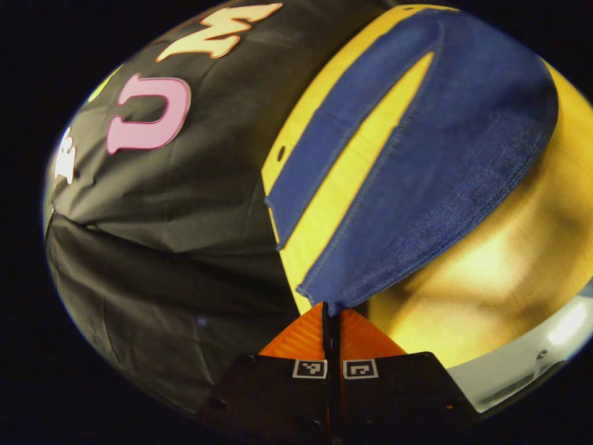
Q1. Give me the range from the camera to the surface at column 223, row 133. (Unit: mm)
A1. 521mm

Q2. camera to the surface at column 238, row 205 distance pls
(Unit: mm)
A2. 748mm

Q3. What's the distance to the surface at column 278, row 259 from the camera position? (Unit: mm)
A3. 855mm

Q4. So how far away from us is the surface at column 268, row 269 in this picture? (Unit: mm)
A4. 809mm

